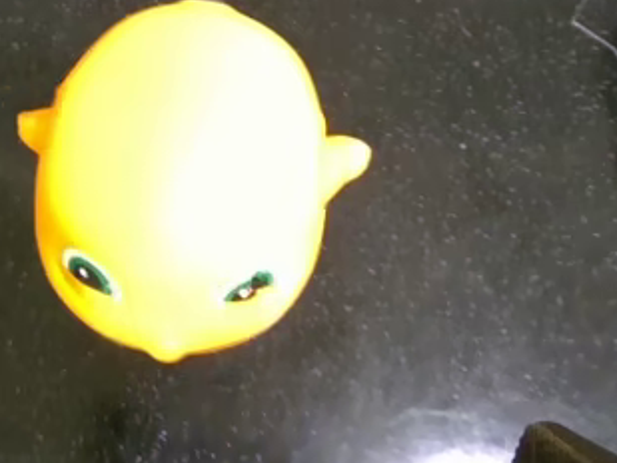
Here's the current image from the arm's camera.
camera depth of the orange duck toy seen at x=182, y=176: 10.7 centimeters
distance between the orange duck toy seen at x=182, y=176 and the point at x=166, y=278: 1.8 centimeters
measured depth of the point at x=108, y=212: 10.6 centimeters
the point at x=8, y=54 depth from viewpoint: 23.9 centimeters
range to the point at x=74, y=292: 11.6 centimeters
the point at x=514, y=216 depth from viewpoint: 25.9 centimeters
